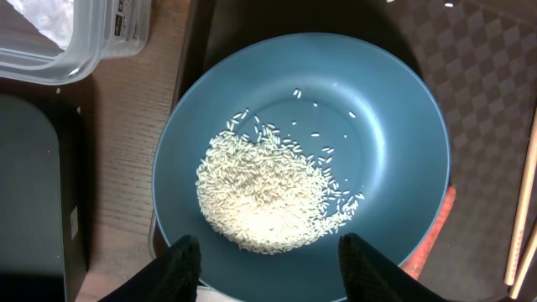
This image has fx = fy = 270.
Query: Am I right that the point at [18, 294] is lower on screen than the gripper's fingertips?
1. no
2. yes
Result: 2
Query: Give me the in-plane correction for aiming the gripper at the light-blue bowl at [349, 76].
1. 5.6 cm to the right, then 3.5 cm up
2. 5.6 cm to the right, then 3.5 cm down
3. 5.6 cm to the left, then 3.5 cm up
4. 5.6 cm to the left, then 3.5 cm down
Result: 1
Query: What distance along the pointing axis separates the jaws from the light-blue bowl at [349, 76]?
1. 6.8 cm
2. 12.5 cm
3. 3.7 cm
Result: 2
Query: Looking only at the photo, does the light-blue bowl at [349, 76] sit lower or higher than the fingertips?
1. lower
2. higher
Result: 2
